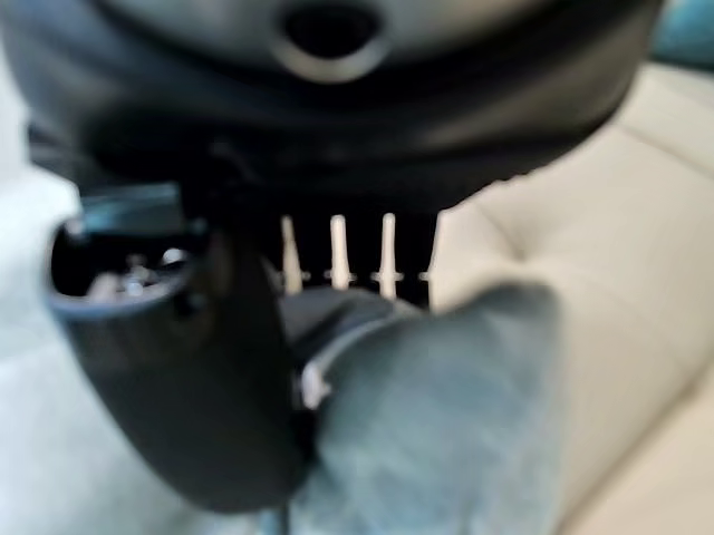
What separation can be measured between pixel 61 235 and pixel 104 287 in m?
0.014

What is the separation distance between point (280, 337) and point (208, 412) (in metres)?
0.021

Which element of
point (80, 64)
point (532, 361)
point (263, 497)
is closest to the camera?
point (80, 64)

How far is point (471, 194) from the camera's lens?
72mm

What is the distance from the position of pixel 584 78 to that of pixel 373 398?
0.257ft

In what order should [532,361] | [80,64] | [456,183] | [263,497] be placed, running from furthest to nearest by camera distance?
[532,361]
[263,497]
[456,183]
[80,64]

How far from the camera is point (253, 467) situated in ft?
0.261

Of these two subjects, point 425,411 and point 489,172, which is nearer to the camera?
point 489,172

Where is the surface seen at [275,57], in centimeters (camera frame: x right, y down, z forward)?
(-1.1, -2.9, 4.4)

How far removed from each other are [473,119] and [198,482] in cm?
9.4

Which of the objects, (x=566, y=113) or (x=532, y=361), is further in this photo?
(x=532, y=361)

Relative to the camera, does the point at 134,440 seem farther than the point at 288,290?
No

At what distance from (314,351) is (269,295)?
0.080 feet

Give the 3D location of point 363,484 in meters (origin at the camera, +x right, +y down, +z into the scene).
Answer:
(0.002, 0.054, 0.088)

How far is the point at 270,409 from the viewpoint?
7.6 cm

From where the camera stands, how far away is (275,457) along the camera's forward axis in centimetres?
8.1

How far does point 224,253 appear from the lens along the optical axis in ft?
0.205

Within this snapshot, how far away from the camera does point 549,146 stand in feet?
0.192

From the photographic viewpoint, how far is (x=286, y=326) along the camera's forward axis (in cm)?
9.3

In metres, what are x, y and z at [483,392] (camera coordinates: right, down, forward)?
(0.038, 0.034, 0.099)

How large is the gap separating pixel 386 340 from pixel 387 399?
0.051 ft

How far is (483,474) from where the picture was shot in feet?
0.321

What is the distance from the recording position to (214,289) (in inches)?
2.40
